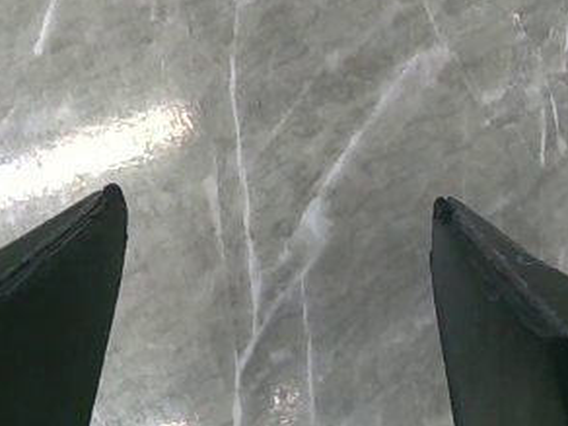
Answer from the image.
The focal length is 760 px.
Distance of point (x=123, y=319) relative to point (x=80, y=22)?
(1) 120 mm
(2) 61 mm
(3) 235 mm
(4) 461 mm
1

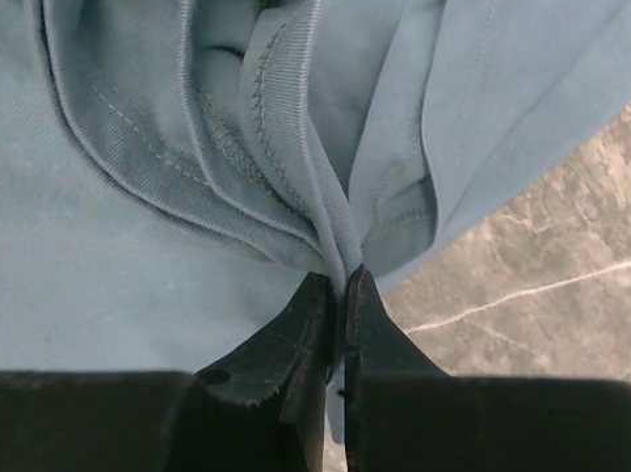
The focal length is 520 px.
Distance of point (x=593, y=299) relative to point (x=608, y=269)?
17 mm

